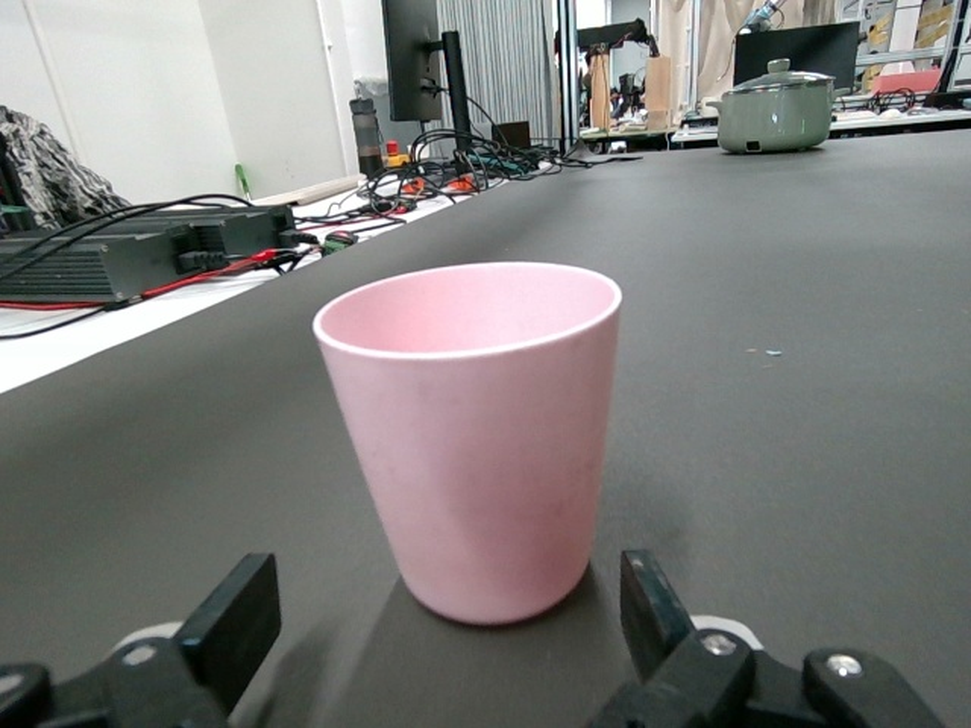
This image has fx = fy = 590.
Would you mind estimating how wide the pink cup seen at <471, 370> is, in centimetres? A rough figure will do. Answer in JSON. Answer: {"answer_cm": 6}
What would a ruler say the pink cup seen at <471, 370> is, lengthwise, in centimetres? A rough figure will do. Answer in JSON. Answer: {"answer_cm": 10}
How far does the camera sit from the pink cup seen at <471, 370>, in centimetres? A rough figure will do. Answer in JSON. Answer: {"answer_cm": 11}
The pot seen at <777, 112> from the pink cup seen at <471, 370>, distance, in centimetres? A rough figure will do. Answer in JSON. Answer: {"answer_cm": 145}
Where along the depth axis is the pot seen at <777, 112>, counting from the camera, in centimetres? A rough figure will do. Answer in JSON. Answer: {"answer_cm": 129}
